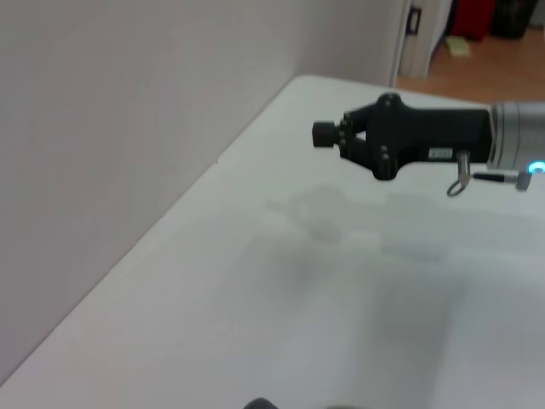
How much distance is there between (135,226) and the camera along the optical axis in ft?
1.621

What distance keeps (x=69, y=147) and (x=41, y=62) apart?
6.8cm

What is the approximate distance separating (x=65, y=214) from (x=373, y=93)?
46.3 centimetres

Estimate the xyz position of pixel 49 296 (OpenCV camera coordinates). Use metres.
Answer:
(-0.171, 0.072, 0.413)

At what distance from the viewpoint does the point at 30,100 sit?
352mm

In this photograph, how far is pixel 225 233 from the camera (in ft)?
1.632

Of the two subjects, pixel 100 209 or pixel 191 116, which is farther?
pixel 191 116

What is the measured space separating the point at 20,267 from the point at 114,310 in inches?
3.22

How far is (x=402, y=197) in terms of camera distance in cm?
54.2

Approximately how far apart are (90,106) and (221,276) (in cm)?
17.6

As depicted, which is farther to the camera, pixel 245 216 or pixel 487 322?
pixel 245 216

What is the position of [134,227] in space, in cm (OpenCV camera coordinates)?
(-12.5, 2.0, 49.3)

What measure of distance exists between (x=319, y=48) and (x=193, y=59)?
0.349 metres

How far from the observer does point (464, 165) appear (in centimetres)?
38.0

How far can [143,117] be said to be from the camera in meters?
0.464

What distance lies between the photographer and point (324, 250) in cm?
48.0

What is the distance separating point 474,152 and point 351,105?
32.2 centimetres

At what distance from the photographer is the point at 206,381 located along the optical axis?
0.377 m

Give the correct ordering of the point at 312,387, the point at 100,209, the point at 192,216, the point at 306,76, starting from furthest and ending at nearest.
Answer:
the point at 306,76 → the point at 192,216 → the point at 100,209 → the point at 312,387

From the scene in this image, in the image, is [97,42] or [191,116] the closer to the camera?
[97,42]

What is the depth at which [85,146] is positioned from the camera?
1.342ft

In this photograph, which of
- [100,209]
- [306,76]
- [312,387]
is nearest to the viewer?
[312,387]

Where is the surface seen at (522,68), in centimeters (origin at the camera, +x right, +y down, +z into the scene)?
(104.1, -56.1, 213.2)
